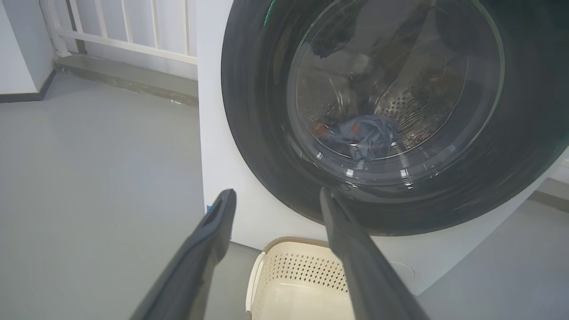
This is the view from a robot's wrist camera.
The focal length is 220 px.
**Question:** What's the as-the-crow-flies distance from the washing machine door seen at (258, 134) to pixel (179, 37), in cm? No need to be exact. Number only.
**Answer:** 91

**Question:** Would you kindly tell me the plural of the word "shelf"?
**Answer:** Shelves.

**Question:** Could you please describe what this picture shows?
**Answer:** A two-fingered gripper is in front of a white front-loading machine with a round dark-rimmed door and some fabric inside, with a cream basket on the grey floor below.

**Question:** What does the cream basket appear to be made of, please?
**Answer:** Plastic, by the look of it.

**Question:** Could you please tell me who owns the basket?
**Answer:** I'm sorry, but the photo doesn't show who owns the basket.

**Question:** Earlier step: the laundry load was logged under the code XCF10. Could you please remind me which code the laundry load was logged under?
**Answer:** The laundry load was logged under the code XCF10.

